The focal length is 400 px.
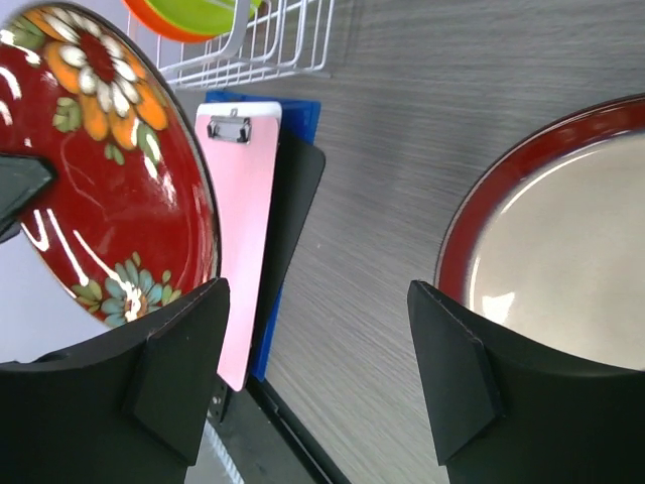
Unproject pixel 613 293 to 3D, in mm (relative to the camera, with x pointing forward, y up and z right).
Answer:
(192, -26, 143)

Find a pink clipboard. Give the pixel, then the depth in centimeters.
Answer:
(237, 212), 45.7 centimeters

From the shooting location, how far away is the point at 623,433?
0.156 feet

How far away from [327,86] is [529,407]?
13.91 inches

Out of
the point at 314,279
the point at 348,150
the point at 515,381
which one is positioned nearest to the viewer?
the point at 515,381

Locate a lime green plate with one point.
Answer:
(207, 12)

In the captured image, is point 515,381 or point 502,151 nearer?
point 515,381

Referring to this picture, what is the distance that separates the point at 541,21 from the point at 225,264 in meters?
0.385

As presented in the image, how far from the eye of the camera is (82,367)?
6.3 centimetres

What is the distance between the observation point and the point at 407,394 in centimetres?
29.3

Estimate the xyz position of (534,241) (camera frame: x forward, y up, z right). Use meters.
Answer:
(0.219, 0.000, 0.118)

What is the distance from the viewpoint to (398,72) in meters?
0.304

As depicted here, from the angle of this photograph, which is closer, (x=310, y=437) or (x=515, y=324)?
(x=515, y=324)

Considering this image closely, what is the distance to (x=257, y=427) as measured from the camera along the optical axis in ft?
1.468

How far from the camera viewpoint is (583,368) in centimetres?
6.8

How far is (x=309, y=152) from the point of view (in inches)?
15.15

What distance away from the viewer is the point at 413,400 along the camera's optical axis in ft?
0.947

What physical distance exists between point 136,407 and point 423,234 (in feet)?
0.779

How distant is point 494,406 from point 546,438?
0.051 ft

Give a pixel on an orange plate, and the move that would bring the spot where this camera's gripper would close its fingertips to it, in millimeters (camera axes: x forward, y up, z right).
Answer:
(161,25), offset (313, 273, -189)
